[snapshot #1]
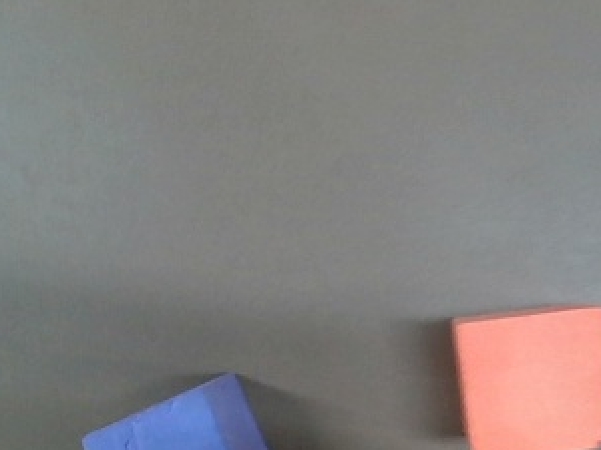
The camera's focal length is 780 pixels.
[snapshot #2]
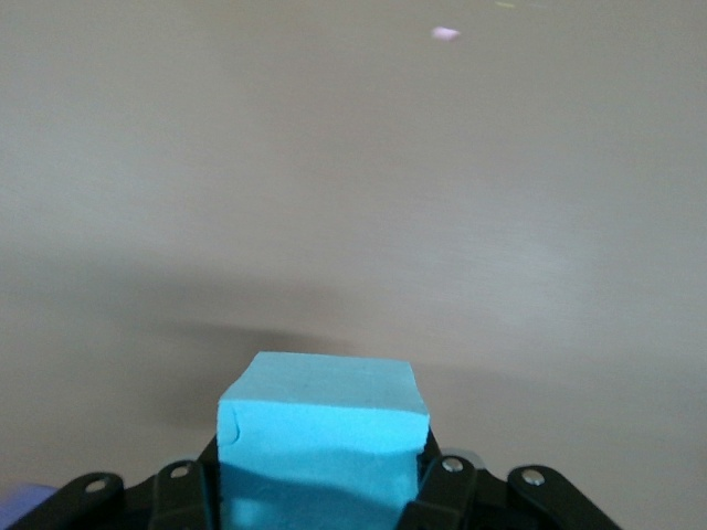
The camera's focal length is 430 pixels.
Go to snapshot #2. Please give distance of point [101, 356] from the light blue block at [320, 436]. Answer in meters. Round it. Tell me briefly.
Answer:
Around 0.22 m.
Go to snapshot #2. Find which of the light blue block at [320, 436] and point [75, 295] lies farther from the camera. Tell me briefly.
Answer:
point [75, 295]
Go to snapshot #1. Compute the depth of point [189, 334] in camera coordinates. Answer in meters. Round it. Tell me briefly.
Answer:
Close to 0.40 m.
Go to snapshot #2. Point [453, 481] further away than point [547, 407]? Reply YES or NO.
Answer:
NO.
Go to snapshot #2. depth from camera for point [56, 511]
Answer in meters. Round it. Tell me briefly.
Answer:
The depth is 0.09 m.
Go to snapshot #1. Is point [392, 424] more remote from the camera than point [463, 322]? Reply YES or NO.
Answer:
YES.
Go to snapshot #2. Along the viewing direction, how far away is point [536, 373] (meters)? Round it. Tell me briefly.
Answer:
Depth: 0.28 m.
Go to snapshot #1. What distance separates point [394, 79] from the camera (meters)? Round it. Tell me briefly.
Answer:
Close to 0.39 m.
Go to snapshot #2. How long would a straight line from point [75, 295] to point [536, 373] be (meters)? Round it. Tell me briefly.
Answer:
Estimated: 0.31 m.
